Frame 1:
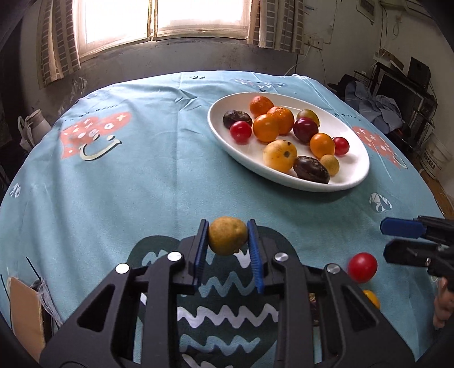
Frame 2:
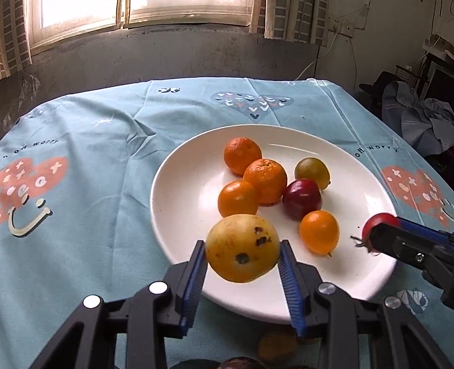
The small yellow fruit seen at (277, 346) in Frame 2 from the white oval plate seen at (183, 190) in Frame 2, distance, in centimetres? approx. 16.9 centimetres
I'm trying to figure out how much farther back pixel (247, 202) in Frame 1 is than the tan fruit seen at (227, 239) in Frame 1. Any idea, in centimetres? approx. 6.8 centimetres
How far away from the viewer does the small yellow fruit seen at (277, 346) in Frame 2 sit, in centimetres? approx. 12.0 centimetres
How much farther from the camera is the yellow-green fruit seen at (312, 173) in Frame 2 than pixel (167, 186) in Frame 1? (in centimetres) 5.6 centimetres
